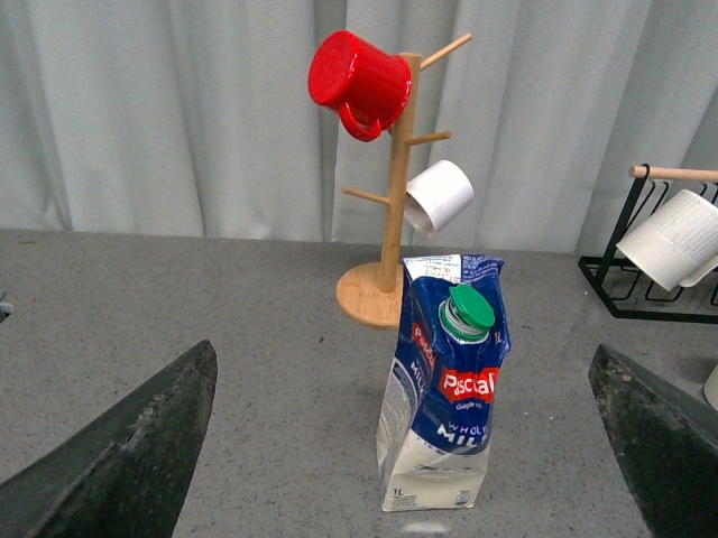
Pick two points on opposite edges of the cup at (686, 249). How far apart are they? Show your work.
Physical size: about 9.9 cm
Edge pixels: (655, 212), (706, 274)
Size in the image = sqrt((706 - 655)^2 + (274 - 212)^2) = 80 px
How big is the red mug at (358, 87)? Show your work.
Physical size: about 9.2 cm
Edge pixels: (311, 64), (402, 109)
Size in the image = sqrt((402 - 311)^2 + (109 - 64)^2) = 102 px
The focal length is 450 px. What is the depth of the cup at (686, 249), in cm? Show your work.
Depth = focal length * physical size / size in the image = 450 * 9.9 / 80 = 55.7 cm
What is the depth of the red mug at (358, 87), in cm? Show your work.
Depth = focal length * physical size / size in the image = 450 * 9.2 / 102 = 40.6 cm
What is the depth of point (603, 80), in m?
0.571
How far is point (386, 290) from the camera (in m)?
0.575
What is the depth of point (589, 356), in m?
0.518
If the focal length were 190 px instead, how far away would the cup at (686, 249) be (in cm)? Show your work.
Depth = focal length * physical size / size in the image = 190 * 9.9 / 80 = 23.5 cm
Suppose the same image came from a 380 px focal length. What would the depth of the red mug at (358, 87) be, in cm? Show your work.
Depth = focal length * physical size / size in the image = 380 * 9.2 / 102 = 34.3 cm
